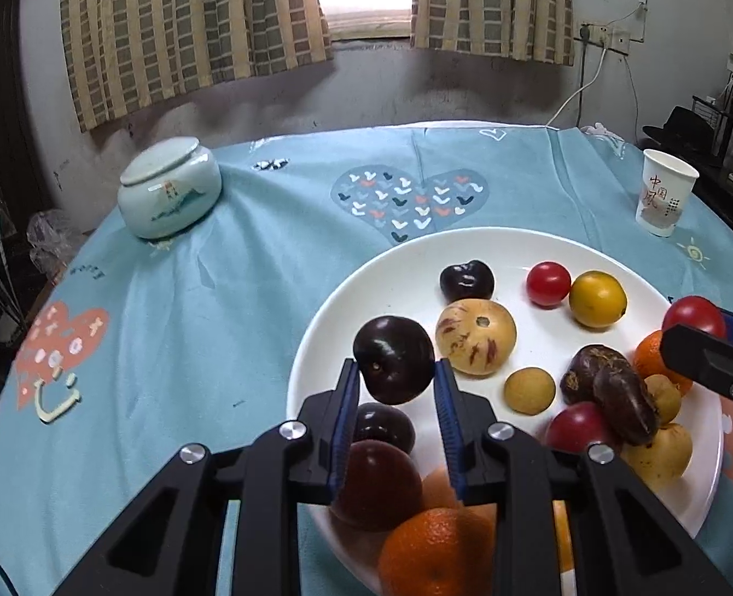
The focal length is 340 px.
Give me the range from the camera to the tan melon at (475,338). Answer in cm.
about 16.7cm
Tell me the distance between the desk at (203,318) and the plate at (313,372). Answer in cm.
about 12.5cm
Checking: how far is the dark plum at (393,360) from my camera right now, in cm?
about 11.5cm
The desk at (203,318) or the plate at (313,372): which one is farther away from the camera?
the desk
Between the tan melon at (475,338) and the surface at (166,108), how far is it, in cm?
about 111.4cm
